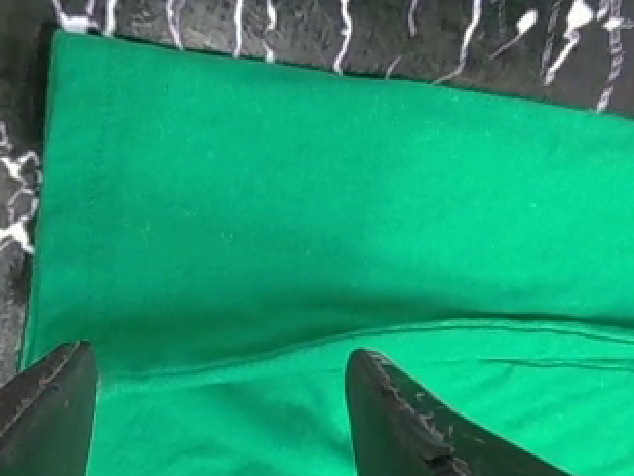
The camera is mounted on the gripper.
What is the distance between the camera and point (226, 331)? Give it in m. 0.265 metres
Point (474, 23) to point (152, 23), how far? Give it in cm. 10.8 centimetres
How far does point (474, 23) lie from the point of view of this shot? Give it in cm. 27.3 centimetres
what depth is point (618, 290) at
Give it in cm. 32.7 centimetres
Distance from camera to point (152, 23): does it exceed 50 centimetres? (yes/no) no
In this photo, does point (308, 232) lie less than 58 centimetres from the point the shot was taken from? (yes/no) yes
